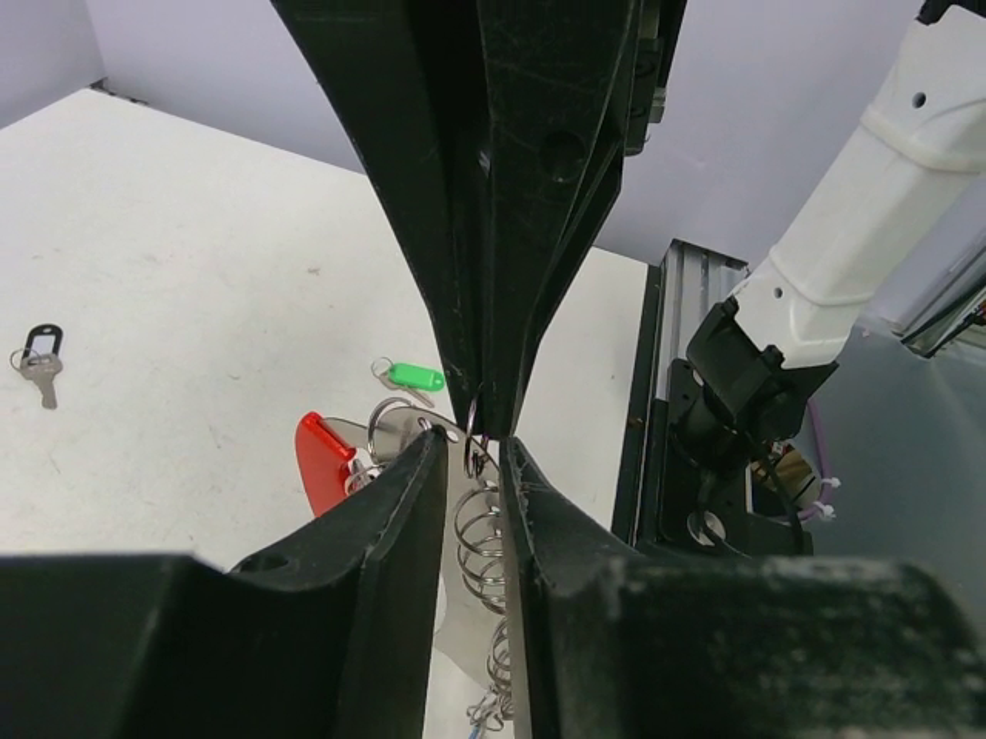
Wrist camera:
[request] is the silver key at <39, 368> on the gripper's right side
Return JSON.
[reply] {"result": false}
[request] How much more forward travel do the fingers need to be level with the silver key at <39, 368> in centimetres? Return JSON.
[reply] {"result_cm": 20.1}
